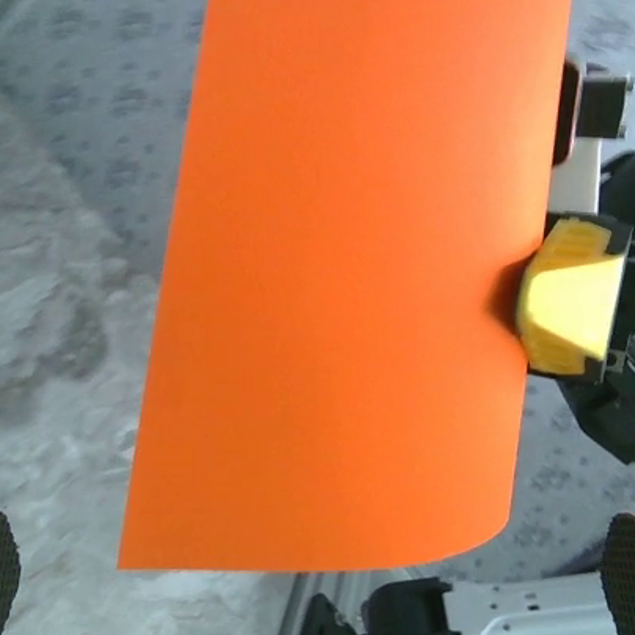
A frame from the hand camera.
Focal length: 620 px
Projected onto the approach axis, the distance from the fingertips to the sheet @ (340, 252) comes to 7.9 centimeters.
